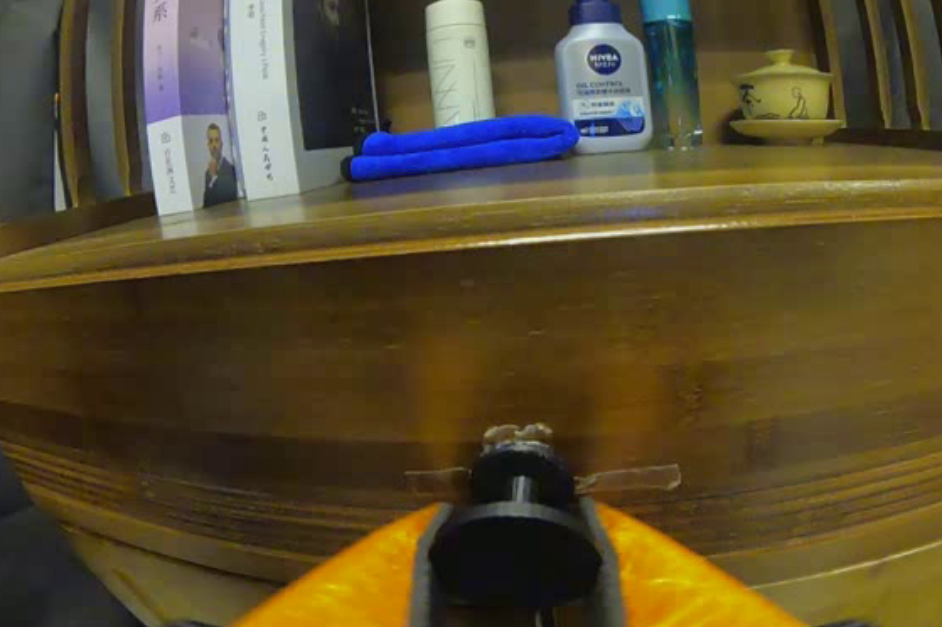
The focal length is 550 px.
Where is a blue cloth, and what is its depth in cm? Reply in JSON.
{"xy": [450, 149], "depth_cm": 30.5}
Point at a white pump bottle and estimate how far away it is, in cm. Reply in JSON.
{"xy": [457, 53], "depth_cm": 34.2}
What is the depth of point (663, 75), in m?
0.350
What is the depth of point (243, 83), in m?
0.257
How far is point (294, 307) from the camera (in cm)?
13.2
